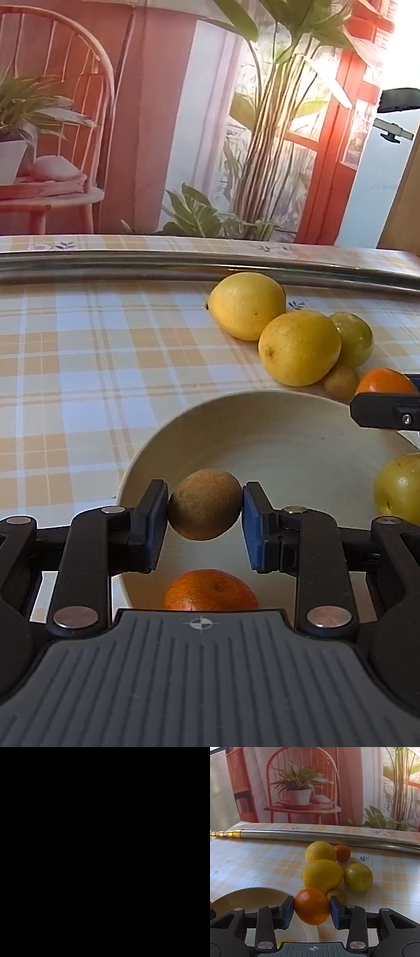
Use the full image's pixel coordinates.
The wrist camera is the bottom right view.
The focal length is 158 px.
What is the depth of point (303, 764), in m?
0.690
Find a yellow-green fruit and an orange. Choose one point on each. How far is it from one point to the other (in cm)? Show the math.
Yellow-green fruit: pixel (358, 877), depth ~ 23.8 cm
Orange: pixel (312, 906), depth ~ 12.0 cm
Difference across the image ~ 7.3 cm
Depth difference = 23.8 - 12.0 = 11.8 cm
Distance = sqrt(difference across the image**2 + depth difference**2) = sqrt(7.3**2 + 11.8**2) = 13.9 cm
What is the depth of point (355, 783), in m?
0.660
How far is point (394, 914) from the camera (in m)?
0.078
